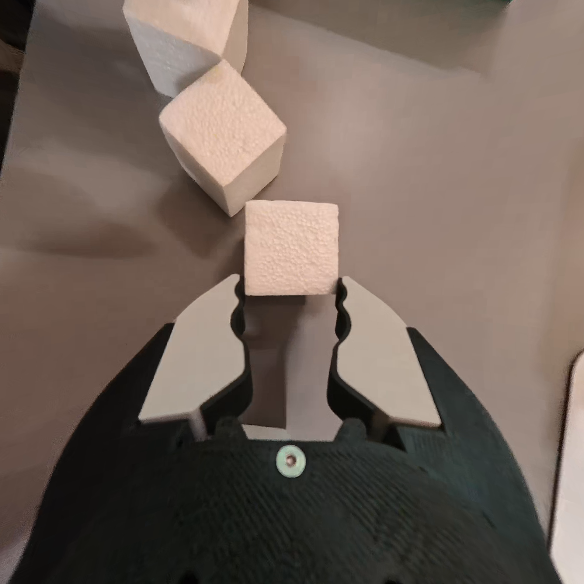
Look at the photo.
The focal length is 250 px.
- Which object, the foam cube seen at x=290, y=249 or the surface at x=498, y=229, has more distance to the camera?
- The surface at x=498, y=229
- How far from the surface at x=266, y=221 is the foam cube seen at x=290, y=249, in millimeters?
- 19 mm
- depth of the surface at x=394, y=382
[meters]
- 0.07 m
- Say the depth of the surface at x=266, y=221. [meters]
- 0.12 m
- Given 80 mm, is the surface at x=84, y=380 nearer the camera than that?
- No
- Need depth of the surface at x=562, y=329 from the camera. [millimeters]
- 231 mm
